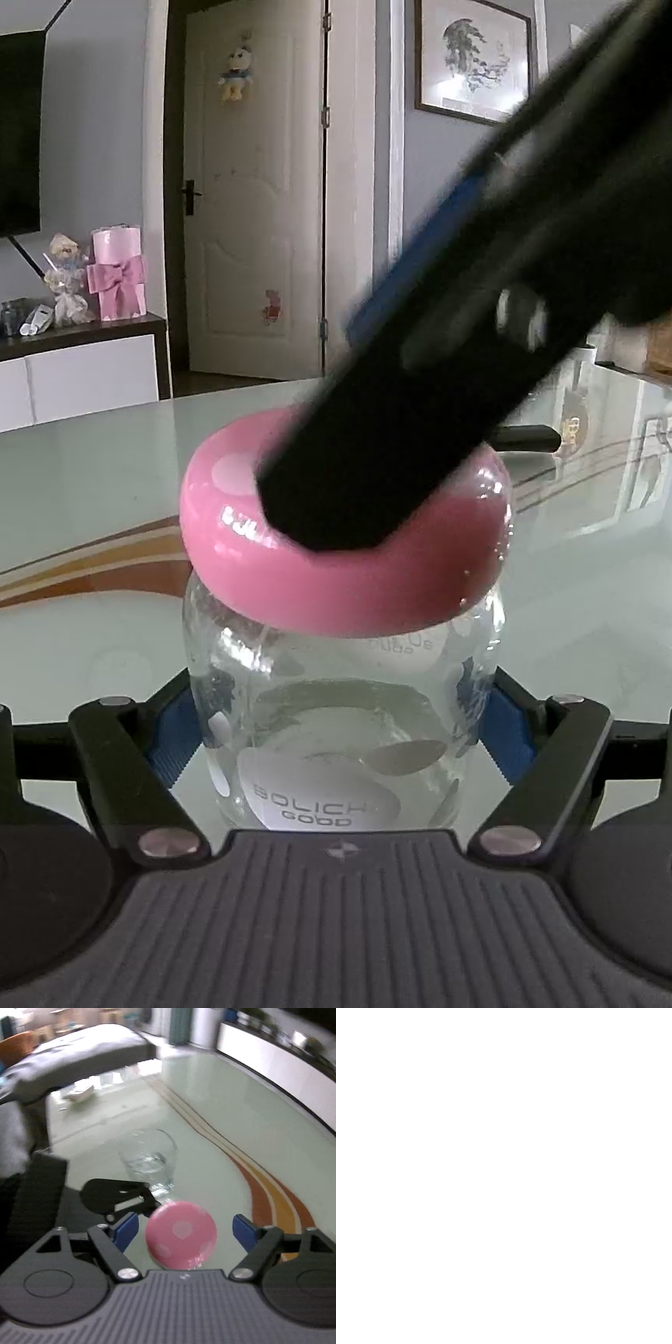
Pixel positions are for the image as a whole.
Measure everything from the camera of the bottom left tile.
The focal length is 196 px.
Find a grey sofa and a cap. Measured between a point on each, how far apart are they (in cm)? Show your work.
Grey sofa: at (73, 1063), depth ≈ 95.0 cm
Cap: at (181, 1236), depth ≈ 19.7 cm
Difference in the image plane ≈ 102.2 cm
Depth difference = 95.0 − 19.7 = 75.3 cm
Total distance = √(difference in the image plane² + depth difference²) = √(102.2² + 75.3²) = 126.9 cm
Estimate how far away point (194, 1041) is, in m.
2.984
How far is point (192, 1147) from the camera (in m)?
0.505
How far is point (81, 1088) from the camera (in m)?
0.589
